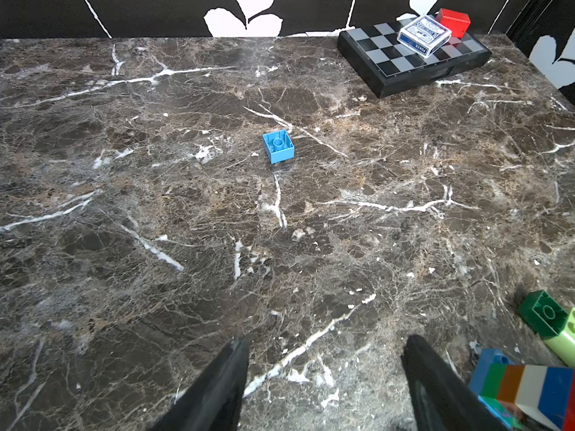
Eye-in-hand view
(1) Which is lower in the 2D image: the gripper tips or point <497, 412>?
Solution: point <497, 412>
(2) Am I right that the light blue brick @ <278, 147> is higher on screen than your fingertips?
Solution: yes
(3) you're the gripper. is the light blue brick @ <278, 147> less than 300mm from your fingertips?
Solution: yes
